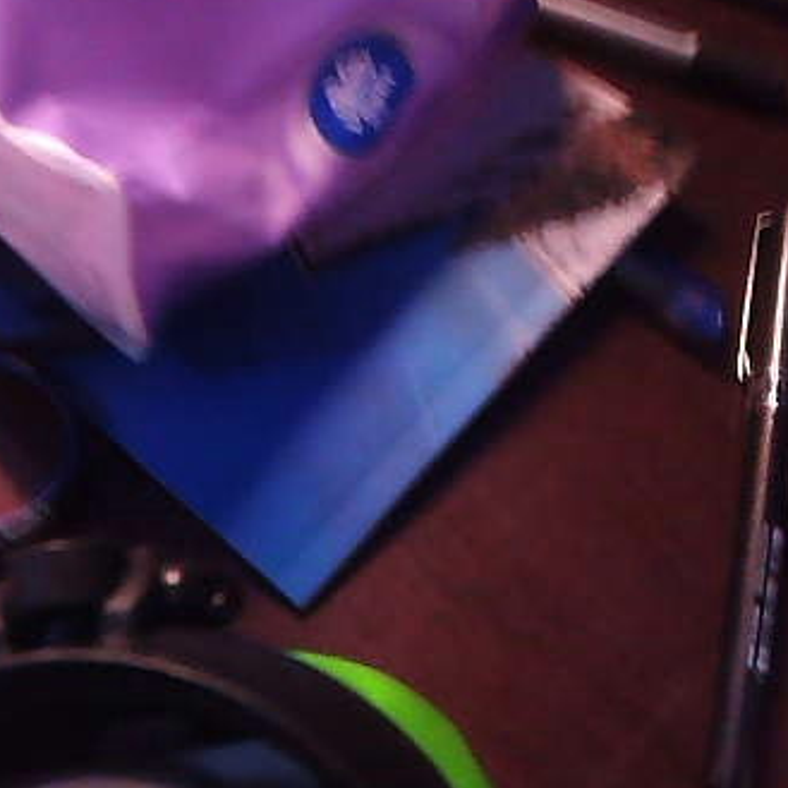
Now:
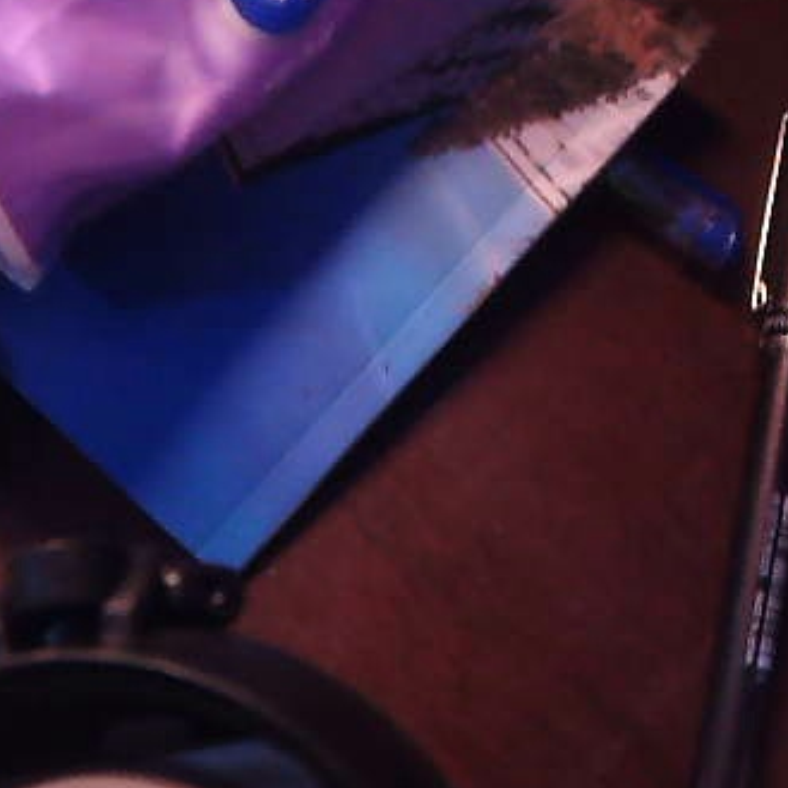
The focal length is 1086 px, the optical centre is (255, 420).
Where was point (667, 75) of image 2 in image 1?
[659, 188]
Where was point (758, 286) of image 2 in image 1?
[742, 359]
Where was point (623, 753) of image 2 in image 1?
[647, 747]
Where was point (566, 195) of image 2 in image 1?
[580, 284]
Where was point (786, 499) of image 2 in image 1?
[774, 531]
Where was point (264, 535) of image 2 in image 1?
[334, 566]
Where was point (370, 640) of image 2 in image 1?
[426, 655]
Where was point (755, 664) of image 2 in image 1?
[755, 667]
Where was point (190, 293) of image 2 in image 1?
[267, 363]
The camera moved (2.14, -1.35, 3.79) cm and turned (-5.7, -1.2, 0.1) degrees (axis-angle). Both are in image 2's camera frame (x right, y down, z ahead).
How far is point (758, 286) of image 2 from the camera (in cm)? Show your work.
Match in image 1: (742, 359)
Lens distortion: small
With the camera's turn undone = (742, 359) rotated by (5.7, 1.2, -0.1) degrees = (775, 248)
Disparity in y = 248 - 286 = -38 px
Pixels from centre = 248 - 420 = -172 px
Depth = (focal length × move down - pixels from centre × move ahead) / disparity = (1086 × (-1.35) - (-172) × 3.79) / (-38) = (-1466.1 - (-651.88)) / (-38) = -814.22 / (-38) = 21.4 cm
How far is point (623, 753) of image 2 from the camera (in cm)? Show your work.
Match in image 1: (647, 747)
Lens distortion: small
With the camera's turn undone = (647, 747) rotated by (5.7, 1.2, -0.1) degrees = (663, 634)
Disparity in y = 634 - 753 = -119 px
Pixels from centre = 634 - 420 = 214 px
Depth = (focal length × move down - pixels from centre × move ahead) / disparity = (1086 × (-1.35) - 214 × 3.79) / (-119) = (-1466.1 - 811.06) / (-119) = -2277.16 / (-119) = 19.1 cm
